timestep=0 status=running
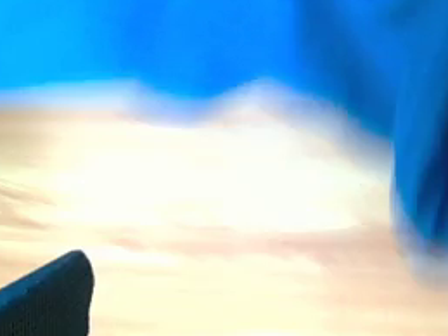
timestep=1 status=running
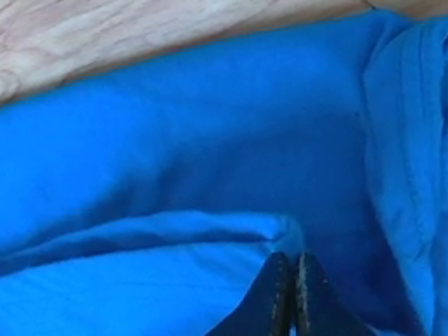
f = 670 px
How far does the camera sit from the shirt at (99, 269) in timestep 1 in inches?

The distance from the camera to the shirt at (99, 269) in timestep 1 is 8.5 inches.

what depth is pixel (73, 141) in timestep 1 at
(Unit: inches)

From the lens, pixel (73, 141) in timestep 1 is about 7.8 inches away.

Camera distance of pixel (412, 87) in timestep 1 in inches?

The range from the camera to pixel (412, 87) in timestep 1 is 6.1 inches.

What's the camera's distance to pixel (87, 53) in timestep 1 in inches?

Seen from the camera, pixel (87, 53) in timestep 1 lies at a depth of 7.4 inches.

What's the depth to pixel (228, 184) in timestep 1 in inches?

Relative to the camera, pixel (228, 184) in timestep 1 sits at a depth of 7.6 inches.

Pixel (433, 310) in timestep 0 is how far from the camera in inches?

The distance between the camera and pixel (433, 310) in timestep 0 comes out to 11.7 inches.

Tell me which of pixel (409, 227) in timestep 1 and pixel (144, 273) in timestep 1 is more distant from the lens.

For pixel (409, 227) in timestep 1 versus pixel (144, 273) in timestep 1, the deeper object is pixel (144, 273) in timestep 1.

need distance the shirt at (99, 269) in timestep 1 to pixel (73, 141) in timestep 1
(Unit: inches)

The 3D distance between the shirt at (99, 269) in timestep 1 and pixel (73, 141) in timestep 1 comes to 1.7 inches.

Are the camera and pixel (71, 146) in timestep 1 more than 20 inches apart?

no

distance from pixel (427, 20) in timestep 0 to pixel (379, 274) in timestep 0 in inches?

The direct distance between pixel (427, 20) in timestep 0 and pixel (379, 274) in timestep 0 works out to 4.6 inches.

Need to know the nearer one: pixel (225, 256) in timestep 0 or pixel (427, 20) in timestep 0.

Looking at pixel (225, 256) in timestep 0 and pixel (427, 20) in timestep 0, what sits nearer the lens is pixel (427, 20) in timestep 0.

